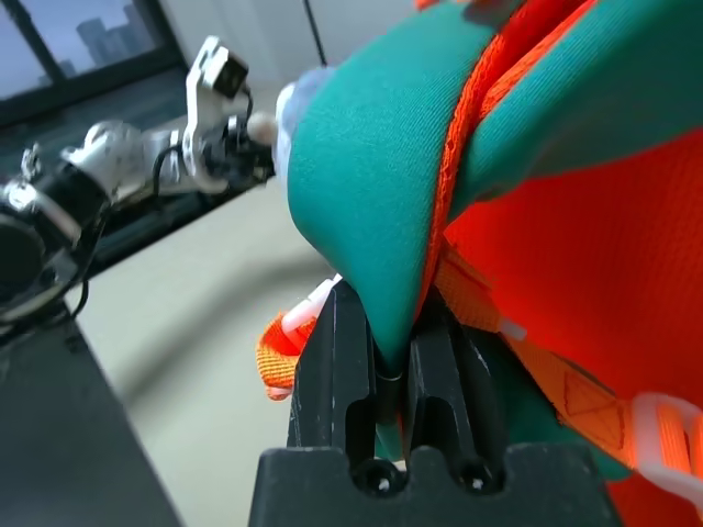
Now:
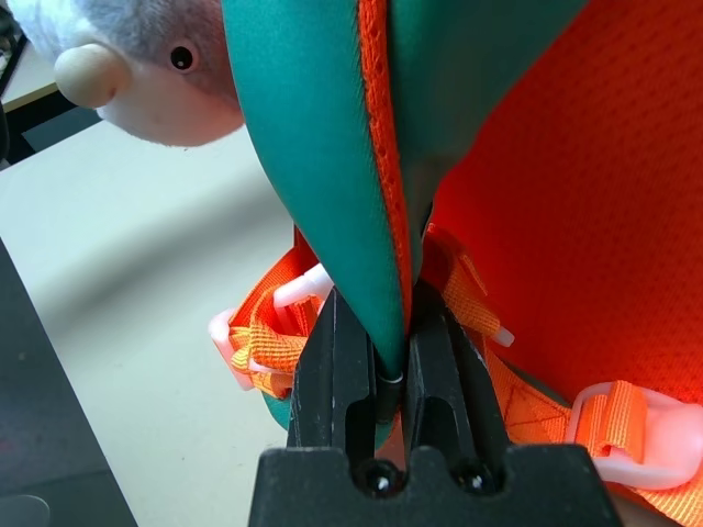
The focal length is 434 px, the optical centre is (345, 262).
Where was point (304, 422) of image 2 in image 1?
on the gripper
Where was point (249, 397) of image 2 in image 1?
hidden
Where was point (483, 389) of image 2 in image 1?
on the gripper
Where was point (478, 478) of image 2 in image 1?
on the gripper
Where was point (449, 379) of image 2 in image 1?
on the gripper
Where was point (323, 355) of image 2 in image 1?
on the gripper
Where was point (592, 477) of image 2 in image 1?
on the gripper
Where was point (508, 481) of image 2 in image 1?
on the gripper
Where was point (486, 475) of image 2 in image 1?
on the gripper
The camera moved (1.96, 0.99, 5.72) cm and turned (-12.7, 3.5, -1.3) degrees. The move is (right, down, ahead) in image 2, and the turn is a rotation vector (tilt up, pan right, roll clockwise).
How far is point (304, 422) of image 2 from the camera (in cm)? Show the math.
Same point in image 1: it moves with the camera, so can't triangulate
Depth by eye ≈ 7.8 cm
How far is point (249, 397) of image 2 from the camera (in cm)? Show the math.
Same point in image 1: hidden, so can't triangulate
Depth by eye ≈ 23.4 cm
